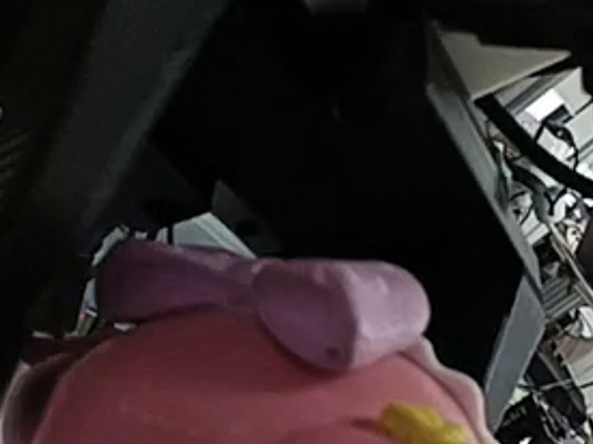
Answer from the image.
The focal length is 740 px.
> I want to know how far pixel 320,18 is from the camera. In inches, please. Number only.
4.6
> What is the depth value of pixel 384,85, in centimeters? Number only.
11.6
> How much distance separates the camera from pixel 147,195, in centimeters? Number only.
13.4
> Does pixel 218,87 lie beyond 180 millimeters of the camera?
No
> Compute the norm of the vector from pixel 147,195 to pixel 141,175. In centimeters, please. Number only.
0.5
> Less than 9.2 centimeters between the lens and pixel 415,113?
No
